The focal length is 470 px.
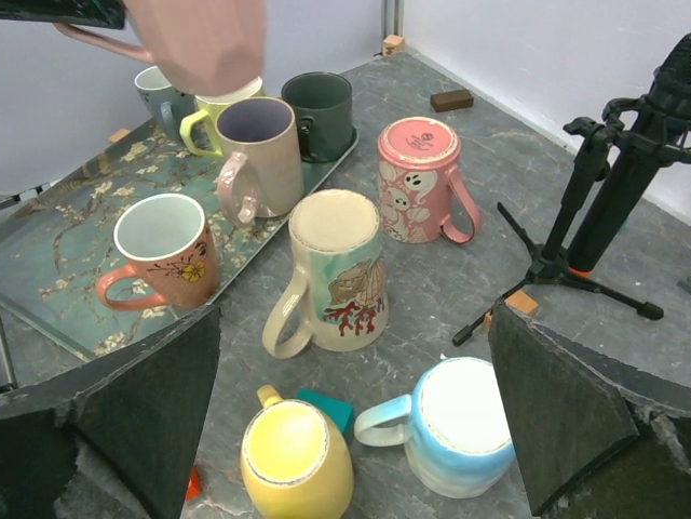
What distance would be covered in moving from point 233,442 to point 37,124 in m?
0.538

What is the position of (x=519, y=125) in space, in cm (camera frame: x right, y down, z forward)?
(25.6, -19.5, 67.3)

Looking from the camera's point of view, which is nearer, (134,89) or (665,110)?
(665,110)

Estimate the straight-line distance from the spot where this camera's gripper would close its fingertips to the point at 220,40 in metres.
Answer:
0.191

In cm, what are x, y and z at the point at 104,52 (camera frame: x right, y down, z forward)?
(-32.8, -28.2, 64.2)

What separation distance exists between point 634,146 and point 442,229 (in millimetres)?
210

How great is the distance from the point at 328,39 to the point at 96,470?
855 millimetres

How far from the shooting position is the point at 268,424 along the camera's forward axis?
312 mm

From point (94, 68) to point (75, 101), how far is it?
54 mm

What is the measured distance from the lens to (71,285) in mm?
521

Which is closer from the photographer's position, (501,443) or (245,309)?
(501,443)

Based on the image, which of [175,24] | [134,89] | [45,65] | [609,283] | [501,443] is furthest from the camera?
[134,89]

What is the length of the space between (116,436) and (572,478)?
87 mm

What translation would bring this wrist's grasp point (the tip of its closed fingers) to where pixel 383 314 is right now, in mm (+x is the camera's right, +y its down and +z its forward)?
(35, 36, 302)

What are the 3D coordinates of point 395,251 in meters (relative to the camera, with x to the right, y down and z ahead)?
(0.058, -0.009, 0.535)

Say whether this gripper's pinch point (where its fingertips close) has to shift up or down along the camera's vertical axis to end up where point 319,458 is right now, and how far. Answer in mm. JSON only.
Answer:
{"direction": "down", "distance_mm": 110}

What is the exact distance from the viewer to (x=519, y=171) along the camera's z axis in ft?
2.007

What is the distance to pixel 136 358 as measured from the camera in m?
0.098

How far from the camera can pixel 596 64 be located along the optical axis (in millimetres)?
576

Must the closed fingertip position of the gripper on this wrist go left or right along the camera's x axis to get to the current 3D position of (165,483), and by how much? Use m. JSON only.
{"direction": "left", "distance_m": 0.044}

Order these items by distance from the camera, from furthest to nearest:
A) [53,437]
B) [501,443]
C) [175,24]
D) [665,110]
[665,110], [501,443], [175,24], [53,437]

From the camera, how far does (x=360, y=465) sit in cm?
38.9

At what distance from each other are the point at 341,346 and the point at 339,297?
2.92 inches

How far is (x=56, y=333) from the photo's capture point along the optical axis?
0.484 meters

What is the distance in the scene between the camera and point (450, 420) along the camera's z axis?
31.9 cm

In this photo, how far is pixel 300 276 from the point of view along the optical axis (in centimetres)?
38.9

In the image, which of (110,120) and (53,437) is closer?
(53,437)
